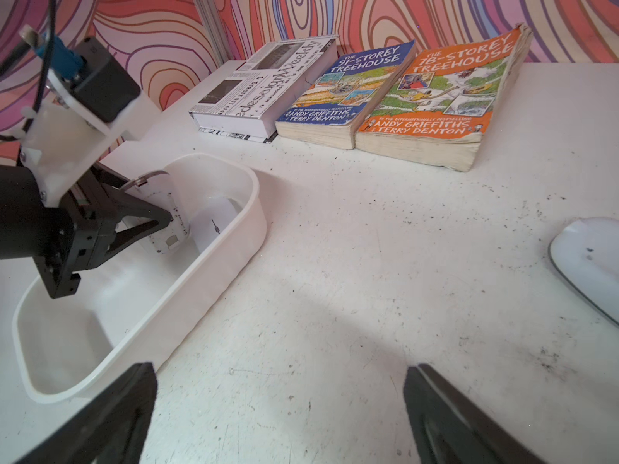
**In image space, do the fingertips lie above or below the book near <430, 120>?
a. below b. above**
a

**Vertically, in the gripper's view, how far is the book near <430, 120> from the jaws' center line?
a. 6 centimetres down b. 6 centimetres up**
b

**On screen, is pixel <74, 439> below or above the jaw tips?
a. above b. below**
b

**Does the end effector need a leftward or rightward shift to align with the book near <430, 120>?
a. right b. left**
a

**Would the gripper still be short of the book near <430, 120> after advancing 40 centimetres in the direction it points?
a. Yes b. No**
b

